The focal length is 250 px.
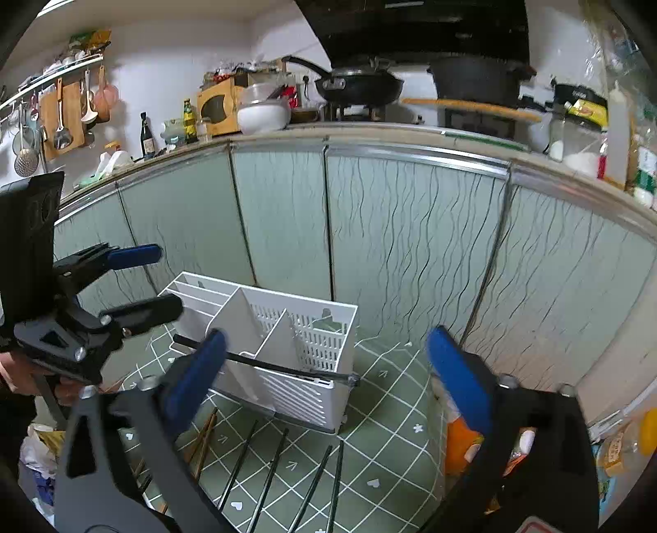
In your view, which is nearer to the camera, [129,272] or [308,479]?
[308,479]

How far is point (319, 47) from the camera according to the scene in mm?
963

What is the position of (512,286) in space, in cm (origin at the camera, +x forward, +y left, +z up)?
(44.2, -40.9, -5.2)

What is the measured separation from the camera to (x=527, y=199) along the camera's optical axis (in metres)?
0.352

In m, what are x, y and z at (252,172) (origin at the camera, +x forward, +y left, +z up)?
(0.827, 0.259, 0.317)

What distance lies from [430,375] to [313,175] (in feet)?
1.867

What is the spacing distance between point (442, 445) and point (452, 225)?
0.431m

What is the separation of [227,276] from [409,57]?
1238mm

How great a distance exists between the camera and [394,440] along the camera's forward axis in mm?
273

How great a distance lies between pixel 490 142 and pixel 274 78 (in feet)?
3.464

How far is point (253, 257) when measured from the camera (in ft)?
3.585

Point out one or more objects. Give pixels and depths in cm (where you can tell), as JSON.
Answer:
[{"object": "caddy", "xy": [328, 353], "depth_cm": 27.4}, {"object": "chopstick", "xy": [287, 369]}]

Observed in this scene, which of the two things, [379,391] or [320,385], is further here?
[379,391]

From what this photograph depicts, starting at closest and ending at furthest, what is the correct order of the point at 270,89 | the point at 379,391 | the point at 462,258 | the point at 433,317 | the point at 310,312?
1. the point at 310,312
2. the point at 379,391
3. the point at 462,258
4. the point at 433,317
5. the point at 270,89

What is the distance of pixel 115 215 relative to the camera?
57.5cm

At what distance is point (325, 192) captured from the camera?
67.7 cm

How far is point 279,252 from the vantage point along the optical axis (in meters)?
0.946

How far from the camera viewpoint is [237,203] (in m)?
0.972
